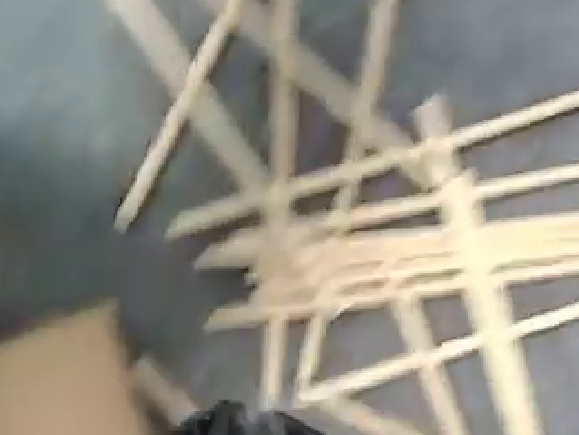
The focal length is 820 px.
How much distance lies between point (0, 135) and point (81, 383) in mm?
106

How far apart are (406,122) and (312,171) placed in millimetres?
42

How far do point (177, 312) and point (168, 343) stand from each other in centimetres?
1.2

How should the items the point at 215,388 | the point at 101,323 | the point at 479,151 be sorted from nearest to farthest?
the point at 101,323
the point at 215,388
the point at 479,151

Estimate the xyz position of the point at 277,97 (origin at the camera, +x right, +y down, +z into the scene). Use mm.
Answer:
(-4, -45, 314)

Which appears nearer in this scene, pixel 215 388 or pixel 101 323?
pixel 101 323

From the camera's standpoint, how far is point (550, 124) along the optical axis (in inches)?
12.77

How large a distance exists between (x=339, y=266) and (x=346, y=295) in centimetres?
1.1

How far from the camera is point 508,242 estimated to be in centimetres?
30.9

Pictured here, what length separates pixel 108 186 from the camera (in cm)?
30.0

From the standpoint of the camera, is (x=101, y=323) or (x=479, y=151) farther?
(x=479, y=151)

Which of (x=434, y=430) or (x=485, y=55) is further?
(x=485, y=55)

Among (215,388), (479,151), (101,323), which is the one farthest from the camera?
(479,151)

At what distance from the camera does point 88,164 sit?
0.987 feet

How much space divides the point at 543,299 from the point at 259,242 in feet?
0.363

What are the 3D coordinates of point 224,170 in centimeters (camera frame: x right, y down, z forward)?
(-2.4, -1.7, 30.6)

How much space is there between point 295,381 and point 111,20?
0.148m

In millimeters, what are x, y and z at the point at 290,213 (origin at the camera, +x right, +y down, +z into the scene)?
(0, -1, 303)

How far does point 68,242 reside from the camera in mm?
295

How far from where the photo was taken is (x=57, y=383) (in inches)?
9.28

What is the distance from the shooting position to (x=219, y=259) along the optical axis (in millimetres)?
296

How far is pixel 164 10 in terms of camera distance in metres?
0.316

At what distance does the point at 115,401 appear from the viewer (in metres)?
0.244
